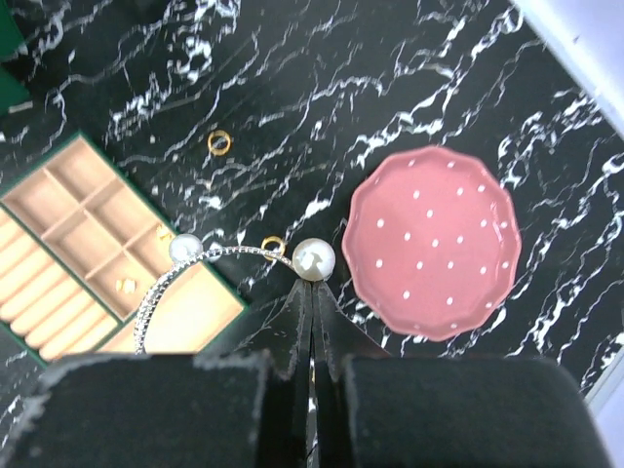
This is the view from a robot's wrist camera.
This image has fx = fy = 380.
Input: I need the width of the pearl. (in cm) Number only.
Output: 1.6
Input: Looking at this photo, is the pearl or the pink dotted plate farther from where the picture was taken?
Output: pink dotted plate
Input: What's the distance from my viewpoint to the small green box? (in cm) Number only.
Output: 33.6
